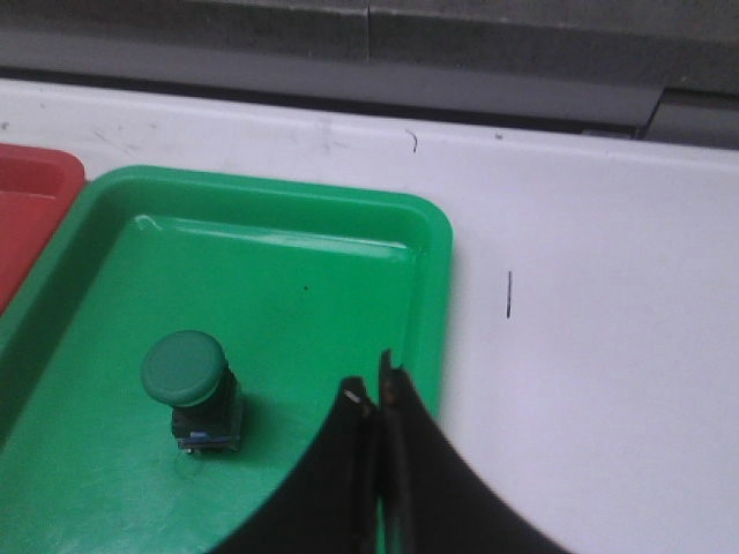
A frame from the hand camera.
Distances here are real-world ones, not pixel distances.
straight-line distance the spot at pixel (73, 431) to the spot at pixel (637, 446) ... 0.31 m
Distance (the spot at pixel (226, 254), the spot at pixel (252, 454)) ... 0.14 m
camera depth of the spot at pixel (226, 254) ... 0.40 m
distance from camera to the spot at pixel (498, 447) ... 0.32 m
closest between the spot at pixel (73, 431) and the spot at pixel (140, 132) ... the spot at pixel (73, 431)
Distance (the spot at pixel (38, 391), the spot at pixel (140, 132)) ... 0.24 m
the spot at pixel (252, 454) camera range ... 0.31 m
